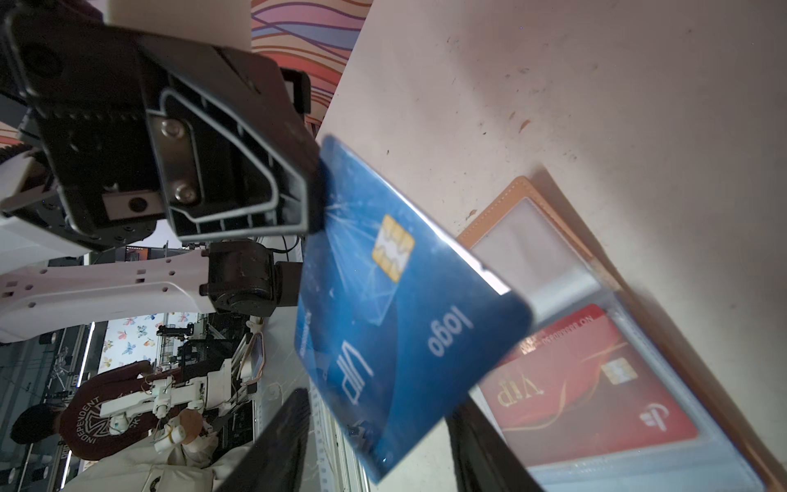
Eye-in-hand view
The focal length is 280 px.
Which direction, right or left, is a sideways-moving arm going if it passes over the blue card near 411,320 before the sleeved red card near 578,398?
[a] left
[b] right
[b]
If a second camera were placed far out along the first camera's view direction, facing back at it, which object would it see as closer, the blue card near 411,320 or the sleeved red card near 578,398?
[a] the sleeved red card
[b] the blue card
[a]
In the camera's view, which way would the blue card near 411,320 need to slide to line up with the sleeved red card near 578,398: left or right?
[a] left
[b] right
[b]
